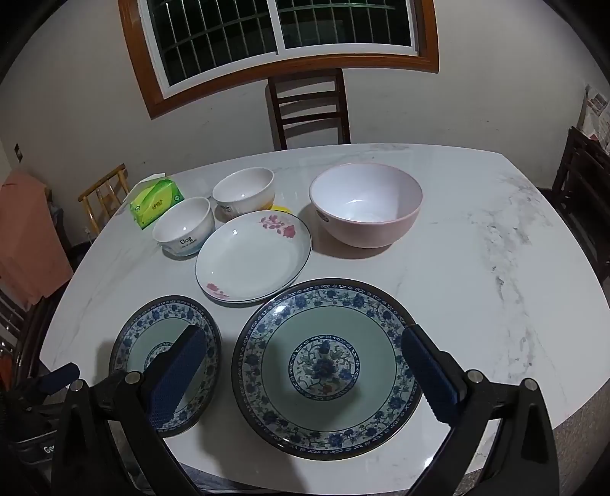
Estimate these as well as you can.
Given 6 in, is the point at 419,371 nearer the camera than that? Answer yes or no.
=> Yes
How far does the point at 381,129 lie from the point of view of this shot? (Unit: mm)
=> The point at 381,129 sits about 1032 mm away.
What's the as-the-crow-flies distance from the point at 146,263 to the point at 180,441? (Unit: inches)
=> 13.4 in
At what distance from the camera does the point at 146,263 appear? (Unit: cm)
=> Its depth is about 39.3 cm.
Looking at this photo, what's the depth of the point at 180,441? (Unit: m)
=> About 0.181 m from the camera.
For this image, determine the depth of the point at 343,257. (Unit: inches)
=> It's 12.9 in away.
